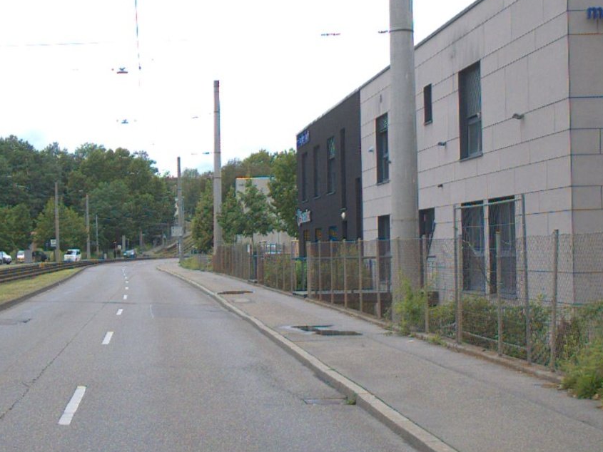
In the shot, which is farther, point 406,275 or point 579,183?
point 579,183

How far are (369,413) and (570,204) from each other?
13808 millimetres

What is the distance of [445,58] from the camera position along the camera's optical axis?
3341 centimetres

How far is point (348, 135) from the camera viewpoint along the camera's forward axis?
48.1m

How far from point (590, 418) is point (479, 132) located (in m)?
21.0

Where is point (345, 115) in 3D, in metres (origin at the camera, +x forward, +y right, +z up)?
(48.81, 1.79, 4.40)

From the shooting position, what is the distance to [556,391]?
12325 millimetres

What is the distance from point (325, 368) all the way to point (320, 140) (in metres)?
40.0

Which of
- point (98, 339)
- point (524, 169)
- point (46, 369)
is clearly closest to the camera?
point (46, 369)

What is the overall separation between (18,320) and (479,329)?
1074 cm

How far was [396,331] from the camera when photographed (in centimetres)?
2055

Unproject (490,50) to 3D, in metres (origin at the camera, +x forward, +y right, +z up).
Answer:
(29.43, 4.66, 4.14)

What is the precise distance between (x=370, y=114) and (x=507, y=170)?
16177 millimetres

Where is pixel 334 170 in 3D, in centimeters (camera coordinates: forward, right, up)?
(5347, 148, 244)

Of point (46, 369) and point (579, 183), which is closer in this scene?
point (46, 369)

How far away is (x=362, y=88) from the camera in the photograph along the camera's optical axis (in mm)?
45186

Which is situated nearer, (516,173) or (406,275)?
(406,275)

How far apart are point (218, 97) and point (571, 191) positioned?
55839 mm

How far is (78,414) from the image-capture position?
432 inches

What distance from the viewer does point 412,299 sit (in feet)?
67.2

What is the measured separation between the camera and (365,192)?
45.0 m

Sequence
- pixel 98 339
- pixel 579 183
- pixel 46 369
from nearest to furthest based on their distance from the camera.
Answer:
1. pixel 46 369
2. pixel 98 339
3. pixel 579 183

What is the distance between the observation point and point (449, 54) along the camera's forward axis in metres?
32.9
